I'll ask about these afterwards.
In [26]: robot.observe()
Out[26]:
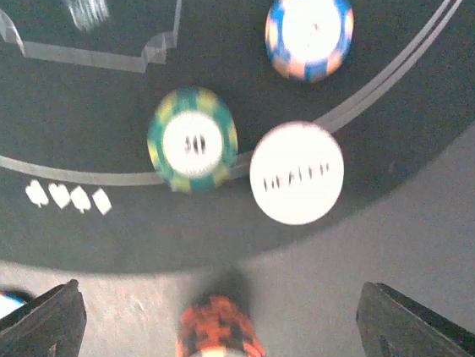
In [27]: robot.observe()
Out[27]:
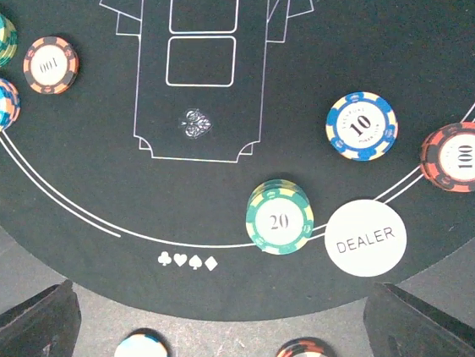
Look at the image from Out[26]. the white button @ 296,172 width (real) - 4.7 cm.
